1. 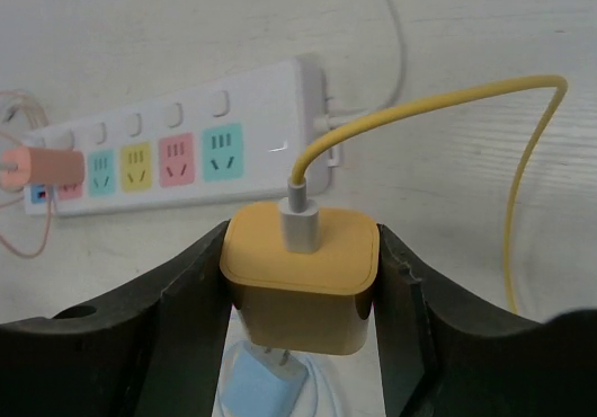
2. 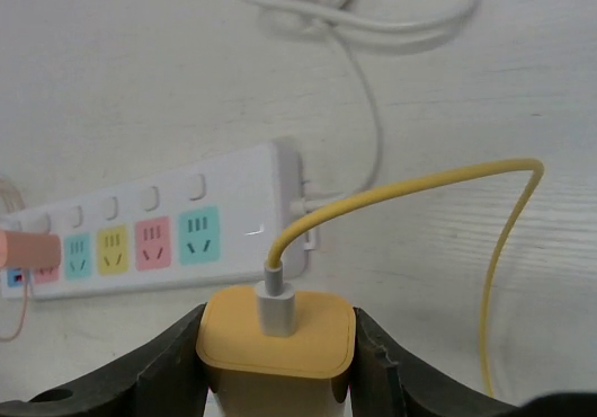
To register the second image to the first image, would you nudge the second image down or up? Up
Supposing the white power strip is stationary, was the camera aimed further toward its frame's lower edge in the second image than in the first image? No
